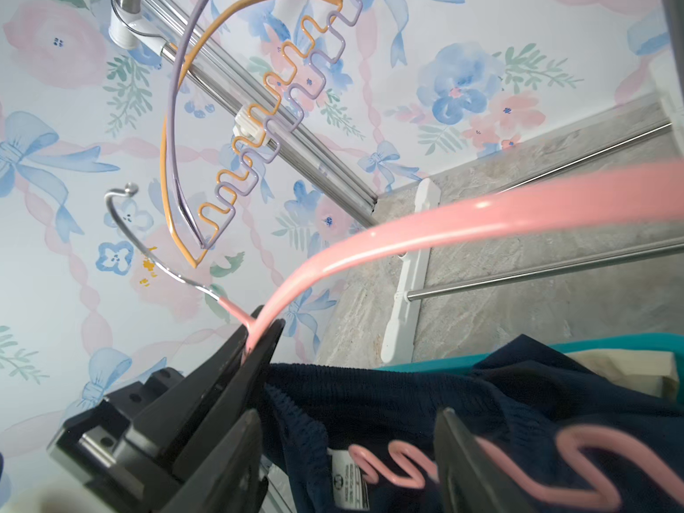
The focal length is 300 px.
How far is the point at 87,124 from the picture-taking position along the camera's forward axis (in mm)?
565

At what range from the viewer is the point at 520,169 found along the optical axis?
53.3 centimetres

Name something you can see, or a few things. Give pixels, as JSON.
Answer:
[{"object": "navy shorts", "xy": [384, 387]}]

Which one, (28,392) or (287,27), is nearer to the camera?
(28,392)

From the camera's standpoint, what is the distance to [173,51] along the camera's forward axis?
1.199 ft

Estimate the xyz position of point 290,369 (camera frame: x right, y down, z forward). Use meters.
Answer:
(-0.034, 0.071, 0.200)

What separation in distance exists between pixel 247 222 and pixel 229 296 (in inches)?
6.64

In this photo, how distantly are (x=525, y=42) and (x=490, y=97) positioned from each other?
3.70 inches

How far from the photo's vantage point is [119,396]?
0.555 ft

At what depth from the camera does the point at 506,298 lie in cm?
42.7

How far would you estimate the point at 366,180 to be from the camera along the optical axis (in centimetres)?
88.4

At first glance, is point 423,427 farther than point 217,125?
No

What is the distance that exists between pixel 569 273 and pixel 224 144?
0.71 m

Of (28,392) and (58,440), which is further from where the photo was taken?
(28,392)

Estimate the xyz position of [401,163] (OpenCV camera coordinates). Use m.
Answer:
(0.154, -0.224, 0.763)

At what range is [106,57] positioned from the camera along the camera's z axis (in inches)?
23.37

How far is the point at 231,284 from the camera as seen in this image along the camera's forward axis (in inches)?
27.31

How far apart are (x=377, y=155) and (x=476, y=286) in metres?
0.45
